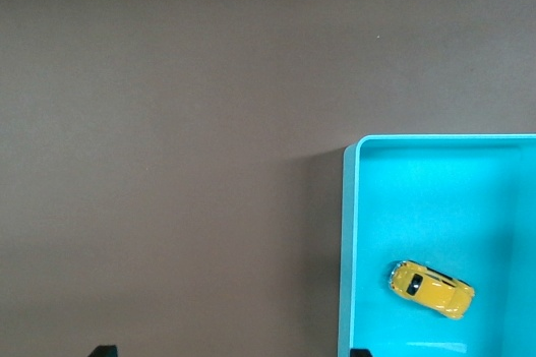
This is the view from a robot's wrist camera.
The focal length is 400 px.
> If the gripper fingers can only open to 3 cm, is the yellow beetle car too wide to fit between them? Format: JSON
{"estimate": true}
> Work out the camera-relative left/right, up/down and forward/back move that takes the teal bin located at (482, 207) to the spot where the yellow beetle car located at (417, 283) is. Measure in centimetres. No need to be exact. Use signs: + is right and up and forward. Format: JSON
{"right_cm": -9, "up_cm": -9, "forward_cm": -1}
